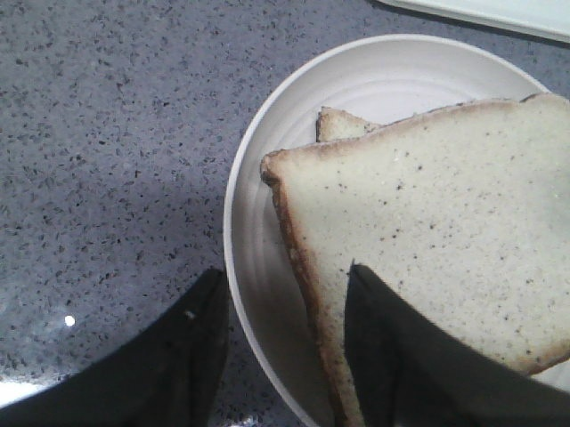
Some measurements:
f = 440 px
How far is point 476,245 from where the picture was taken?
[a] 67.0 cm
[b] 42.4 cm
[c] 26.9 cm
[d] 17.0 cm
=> [d] 17.0 cm
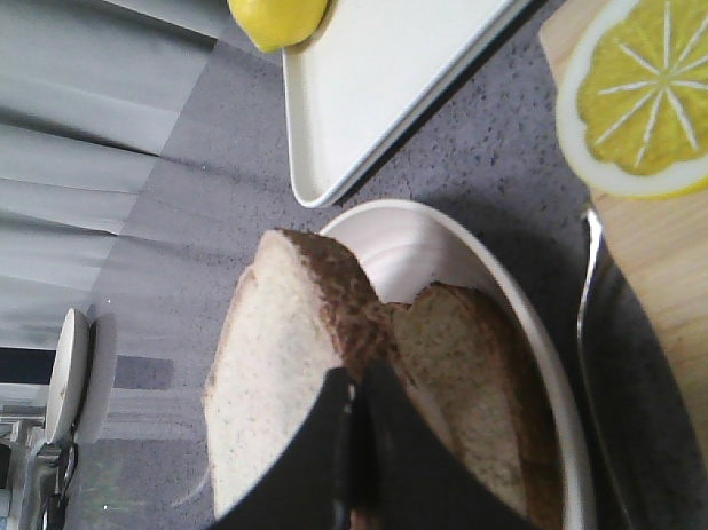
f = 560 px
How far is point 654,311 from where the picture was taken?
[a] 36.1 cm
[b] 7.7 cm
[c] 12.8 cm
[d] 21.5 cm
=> [c] 12.8 cm
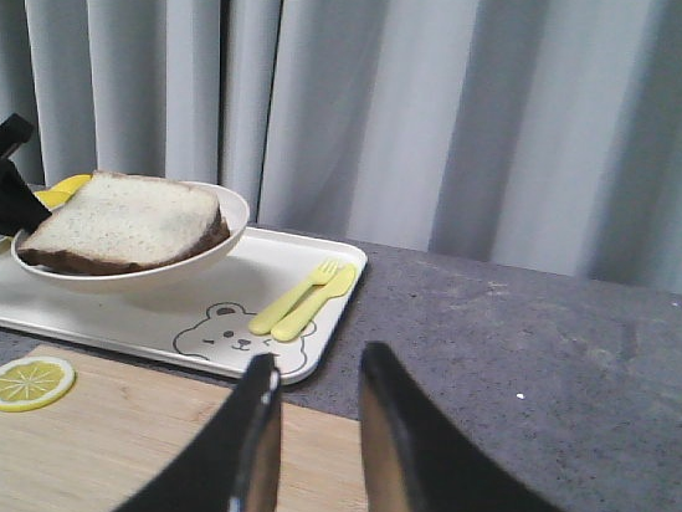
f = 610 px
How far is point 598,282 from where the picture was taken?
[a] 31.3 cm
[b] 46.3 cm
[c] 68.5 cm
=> [c] 68.5 cm
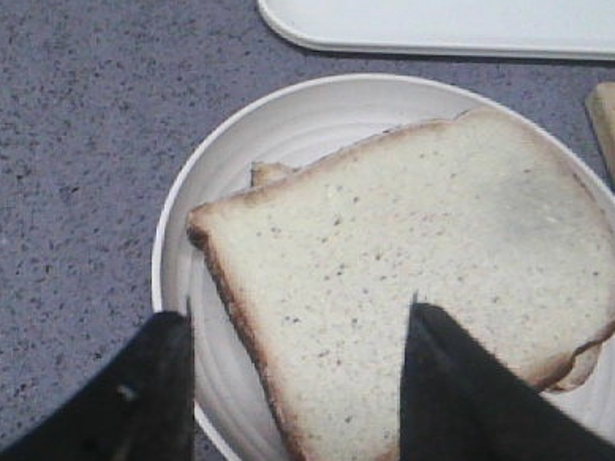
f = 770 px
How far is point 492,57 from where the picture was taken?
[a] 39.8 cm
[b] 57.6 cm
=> [a] 39.8 cm
